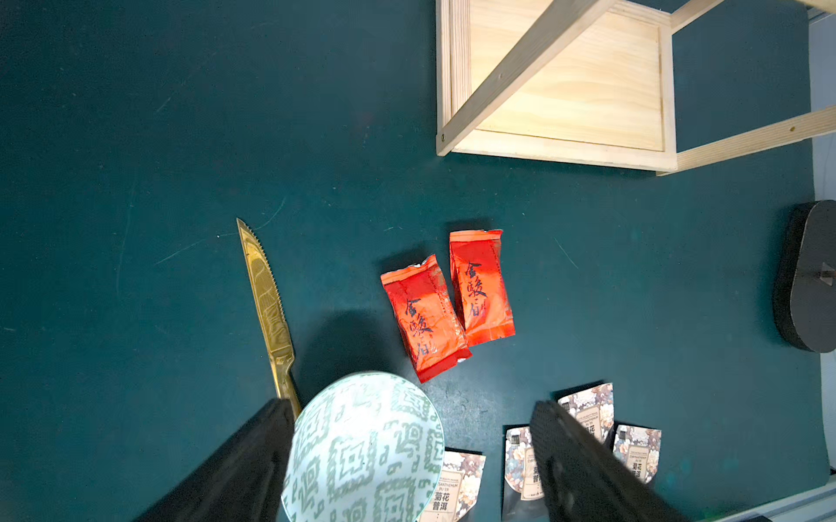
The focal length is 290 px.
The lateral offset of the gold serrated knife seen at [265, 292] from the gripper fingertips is 4.9 in left.
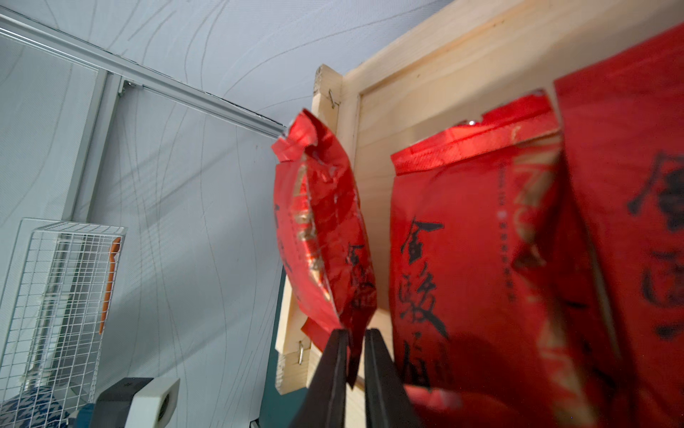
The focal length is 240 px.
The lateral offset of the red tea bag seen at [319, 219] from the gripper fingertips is 0.4 in left.
